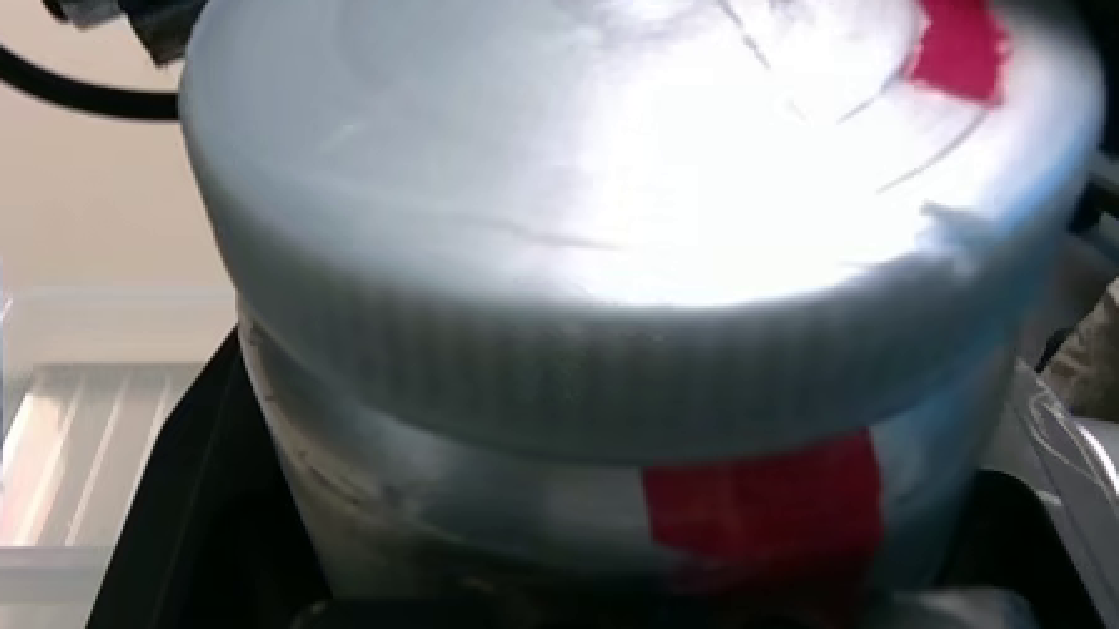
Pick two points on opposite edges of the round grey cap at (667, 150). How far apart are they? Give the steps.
True size ≈ 5.8 cm
Edges: (191, 150), (1090, 150)
Size in the image = 1090 − 191 = 899 px
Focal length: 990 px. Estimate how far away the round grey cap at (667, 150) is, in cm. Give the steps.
Depth = focal length × true size ÷ size in the image = 990 × 5.8 ÷ 899 = 6.4 cm
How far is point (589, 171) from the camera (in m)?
0.06
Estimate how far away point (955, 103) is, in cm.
6.3
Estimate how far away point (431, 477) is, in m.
0.07
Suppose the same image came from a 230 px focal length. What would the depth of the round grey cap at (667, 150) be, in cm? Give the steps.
Depth = focal length × true size ÷ size in the image = 230 × 5.8 ÷ 899 = 1.5 cm
